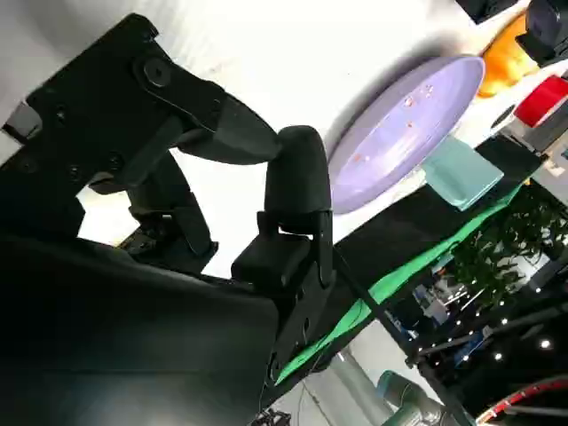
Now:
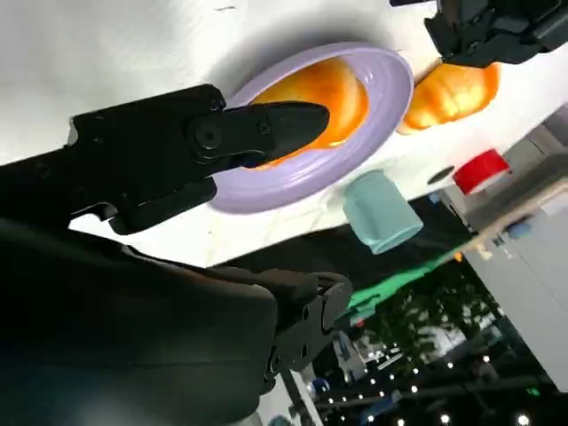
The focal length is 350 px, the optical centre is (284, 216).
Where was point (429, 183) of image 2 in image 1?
[492, 126]
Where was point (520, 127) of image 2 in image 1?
out of view
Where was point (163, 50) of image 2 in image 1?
[304, 120]
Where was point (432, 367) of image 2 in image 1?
[520, 296]
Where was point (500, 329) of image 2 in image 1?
out of view
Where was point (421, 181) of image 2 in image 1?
[485, 128]
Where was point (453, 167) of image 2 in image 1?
[514, 105]
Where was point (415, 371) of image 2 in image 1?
[501, 303]
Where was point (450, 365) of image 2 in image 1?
[538, 289]
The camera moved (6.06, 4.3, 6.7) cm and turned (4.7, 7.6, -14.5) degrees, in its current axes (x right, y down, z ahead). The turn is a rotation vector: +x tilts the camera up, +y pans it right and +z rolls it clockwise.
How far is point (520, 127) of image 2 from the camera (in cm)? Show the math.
Match in image 1: out of view, so can't triangulate
Estimated depth ≈ 62.1 cm
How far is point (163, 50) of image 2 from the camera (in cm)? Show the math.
Match in image 1: (304, 120)
Lens distortion: small
With the camera's turn undone = (304, 120) rotated by (-4.7, -7.6, 14.5) degrees = (277, 152)
Disparity in x = 277 - 163 = 114 px
Pixels from centre = 277 - 284 = -7 px
Depth = (focal length · move right - pixels from centre · move ahead) / disparity = (350 · 6.06 - (-7) · 6.7) / 114 = (2121 - (-46.9)) / 114 = 2167.9 / 114 = 19.0 cm
